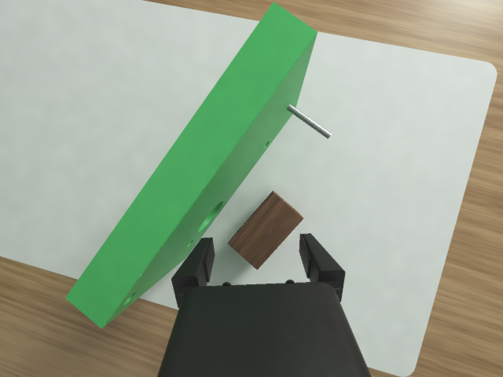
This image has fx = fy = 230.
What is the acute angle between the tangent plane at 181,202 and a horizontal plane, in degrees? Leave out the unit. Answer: 0
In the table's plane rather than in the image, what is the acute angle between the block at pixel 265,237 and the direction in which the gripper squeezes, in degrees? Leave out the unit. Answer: 47
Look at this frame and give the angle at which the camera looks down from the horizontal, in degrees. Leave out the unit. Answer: 84
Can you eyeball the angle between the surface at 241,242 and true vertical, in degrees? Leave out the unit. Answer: 90
